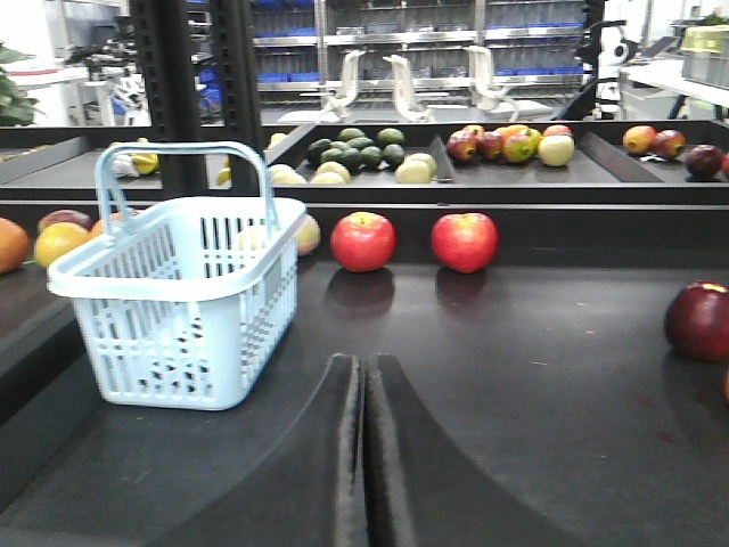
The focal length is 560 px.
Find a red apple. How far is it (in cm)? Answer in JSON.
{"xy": [697, 316], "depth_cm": 59.7}
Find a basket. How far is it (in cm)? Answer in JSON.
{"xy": [180, 293], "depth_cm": 48.1}
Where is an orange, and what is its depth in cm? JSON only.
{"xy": [59, 238], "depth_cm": 88.4}
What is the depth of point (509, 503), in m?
0.067
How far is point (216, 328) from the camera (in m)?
0.517
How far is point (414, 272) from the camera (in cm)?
88.0
